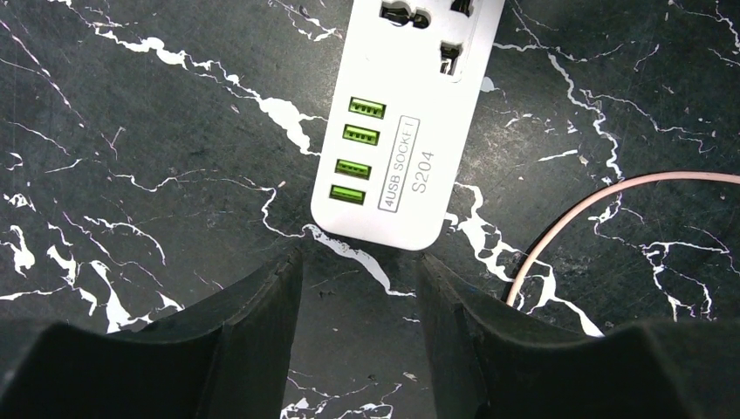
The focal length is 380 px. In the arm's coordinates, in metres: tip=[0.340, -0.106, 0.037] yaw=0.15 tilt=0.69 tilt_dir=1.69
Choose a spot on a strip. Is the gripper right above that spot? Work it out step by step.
Strip: pixel (411, 121)
Where the gripper would land: (356, 243)
Offset right in the picture: about 0.019 m
Offset up in the picture: about 0.053 m
Picture right, in the arm's axes = (cos(yaw), sin(yaw)) = (cos(0.15), sin(0.15)) = (0.989, 0.149)
Picture up, in the arm's axes = (-sin(yaw), cos(yaw)) = (-0.149, 0.989)
Move = offset right * picture right + offset up * picture up = 0.019 * (0.989, 0.149) + 0.053 * (-0.149, 0.989) = (0.011, 0.055) m
Target = tip + move = (0.340, -0.106) + (0.011, 0.055) = (0.351, -0.051) m
Length of the move = sqrt(0.011^2 + 0.055^2) = 0.056 m
Lined up (within 0.02 m)? 0.056 >= 0.02, so no
